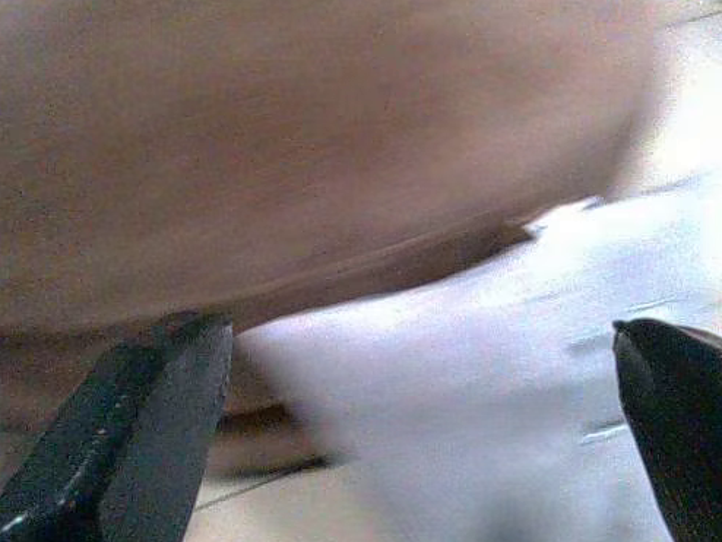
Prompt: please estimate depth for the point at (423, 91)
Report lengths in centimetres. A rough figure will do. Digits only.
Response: 35

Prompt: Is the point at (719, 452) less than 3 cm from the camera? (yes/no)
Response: No.

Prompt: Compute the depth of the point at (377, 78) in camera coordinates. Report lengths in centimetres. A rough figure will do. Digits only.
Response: 36

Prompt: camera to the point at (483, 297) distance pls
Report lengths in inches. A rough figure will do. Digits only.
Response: 12

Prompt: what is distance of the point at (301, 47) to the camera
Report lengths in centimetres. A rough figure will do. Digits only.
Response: 37

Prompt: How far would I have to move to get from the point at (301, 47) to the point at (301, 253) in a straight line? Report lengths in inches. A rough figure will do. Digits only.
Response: 6

